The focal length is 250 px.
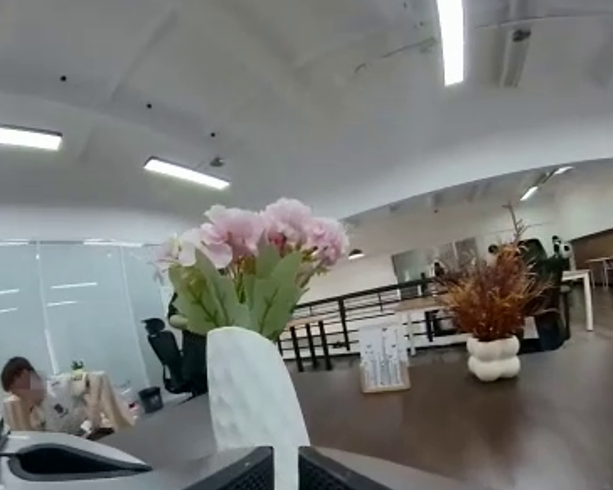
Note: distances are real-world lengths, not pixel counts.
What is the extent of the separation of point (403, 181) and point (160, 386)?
4266mm

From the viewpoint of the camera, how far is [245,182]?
183.81 inches

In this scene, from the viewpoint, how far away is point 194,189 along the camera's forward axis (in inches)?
168.90

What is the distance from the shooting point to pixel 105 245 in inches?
112.73

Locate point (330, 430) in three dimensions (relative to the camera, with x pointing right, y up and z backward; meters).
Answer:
(0.045, -0.293, -0.337)

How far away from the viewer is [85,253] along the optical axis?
260.1 centimetres

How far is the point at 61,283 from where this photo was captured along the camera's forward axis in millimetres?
2229

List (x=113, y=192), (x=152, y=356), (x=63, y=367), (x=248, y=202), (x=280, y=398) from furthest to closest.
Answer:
(x=248, y=202), (x=113, y=192), (x=152, y=356), (x=63, y=367), (x=280, y=398)

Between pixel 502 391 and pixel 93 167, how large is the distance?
4.33m

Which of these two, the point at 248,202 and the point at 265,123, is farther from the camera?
the point at 248,202

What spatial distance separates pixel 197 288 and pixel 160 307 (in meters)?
3.63

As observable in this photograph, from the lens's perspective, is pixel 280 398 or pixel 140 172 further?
pixel 140 172

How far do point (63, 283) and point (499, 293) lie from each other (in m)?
3.67

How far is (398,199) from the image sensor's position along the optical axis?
348.4 centimetres

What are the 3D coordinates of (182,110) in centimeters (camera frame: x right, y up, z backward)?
(-146.0, 173.5, -294.6)

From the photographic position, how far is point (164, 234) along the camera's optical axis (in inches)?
146.34

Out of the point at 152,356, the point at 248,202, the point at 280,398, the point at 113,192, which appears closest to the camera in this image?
the point at 280,398

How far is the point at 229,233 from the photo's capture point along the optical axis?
7.61 inches

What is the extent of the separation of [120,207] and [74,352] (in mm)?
2119

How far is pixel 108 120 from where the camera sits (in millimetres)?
2493

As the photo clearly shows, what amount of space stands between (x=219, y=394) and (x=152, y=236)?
13.375 ft

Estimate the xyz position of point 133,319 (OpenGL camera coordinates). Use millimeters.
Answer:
(-2237, -848, -2774)

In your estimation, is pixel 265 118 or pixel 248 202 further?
pixel 248 202
